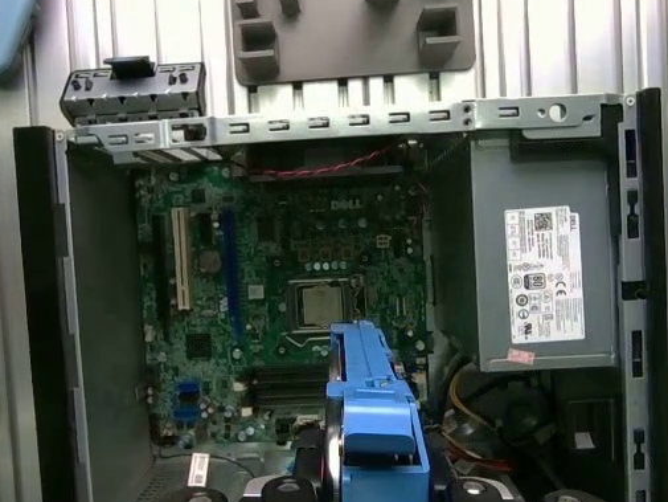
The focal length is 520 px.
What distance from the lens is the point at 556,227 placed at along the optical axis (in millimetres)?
300

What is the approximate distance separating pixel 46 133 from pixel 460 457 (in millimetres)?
365

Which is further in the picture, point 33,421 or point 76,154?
point 33,421

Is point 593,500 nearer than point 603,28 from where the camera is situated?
Yes

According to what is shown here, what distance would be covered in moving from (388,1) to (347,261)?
0.739 feet

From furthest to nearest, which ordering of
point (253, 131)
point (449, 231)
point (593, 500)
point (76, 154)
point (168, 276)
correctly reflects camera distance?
point (168, 276) → point (449, 231) → point (76, 154) → point (253, 131) → point (593, 500)

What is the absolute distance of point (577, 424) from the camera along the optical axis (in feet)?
1.014

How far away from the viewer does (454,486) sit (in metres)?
0.115

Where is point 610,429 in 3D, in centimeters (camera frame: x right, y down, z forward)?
(16.1, 10.4, 30.3)

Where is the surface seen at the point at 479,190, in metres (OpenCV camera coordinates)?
(0.083, -0.035, 0.301)

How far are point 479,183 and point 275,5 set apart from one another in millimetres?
261

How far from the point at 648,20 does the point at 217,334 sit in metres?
0.459

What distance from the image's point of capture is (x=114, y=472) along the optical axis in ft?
1.180

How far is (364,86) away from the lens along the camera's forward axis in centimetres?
45.5

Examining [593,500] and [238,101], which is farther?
[238,101]

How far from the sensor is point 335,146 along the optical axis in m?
0.299

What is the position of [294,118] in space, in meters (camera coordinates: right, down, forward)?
(-0.022, -0.072, 0.286)

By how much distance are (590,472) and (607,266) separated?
6.24 inches

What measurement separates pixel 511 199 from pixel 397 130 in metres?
0.077

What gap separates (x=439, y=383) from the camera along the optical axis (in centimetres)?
45.1

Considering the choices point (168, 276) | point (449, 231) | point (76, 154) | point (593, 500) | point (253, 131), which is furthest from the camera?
point (168, 276)

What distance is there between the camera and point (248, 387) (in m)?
0.443

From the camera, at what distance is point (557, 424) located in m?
0.441
